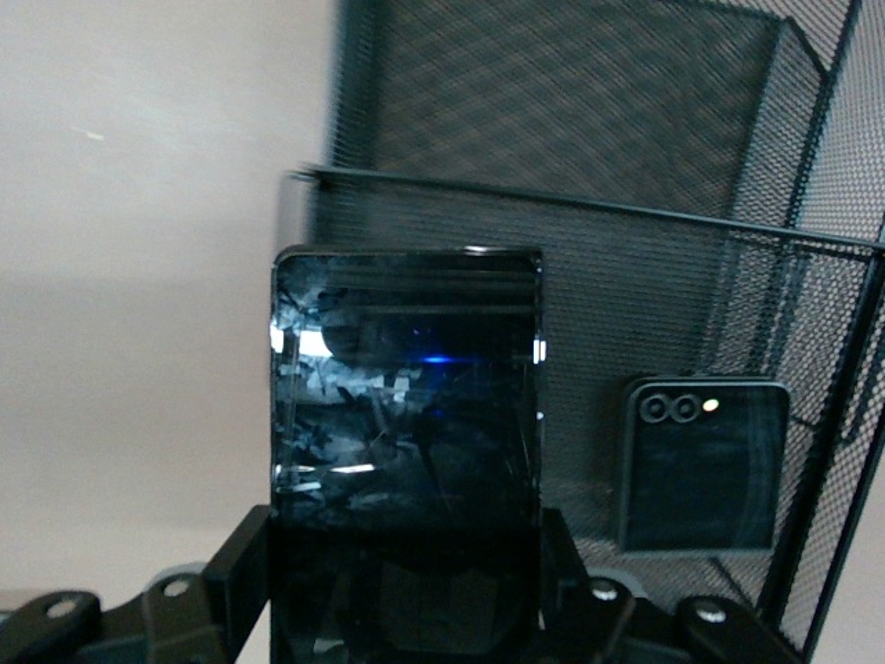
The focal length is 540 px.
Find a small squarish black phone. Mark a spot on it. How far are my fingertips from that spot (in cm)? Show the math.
Where the fingertips would meet: at (410, 529), depth ≈ 16.4 cm
Small squarish black phone: at (707, 462), depth ≈ 22.9 cm
Forward = object depth − fingertip depth = 22.9 − 16.4 = 6.5 cm
Right of the fingertips ≈ 12.3 cm
Down from the fingertips ≈ -0.4 cm
Straight-line distance = √(forward² + right² + down²) = √(6.5² + 12.3² + (-0.4)²) = 13.9 cm
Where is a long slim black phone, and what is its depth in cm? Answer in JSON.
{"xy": [405, 389], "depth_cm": 13.9}
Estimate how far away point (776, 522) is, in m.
0.261
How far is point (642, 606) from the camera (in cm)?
10.7
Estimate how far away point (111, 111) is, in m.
0.315
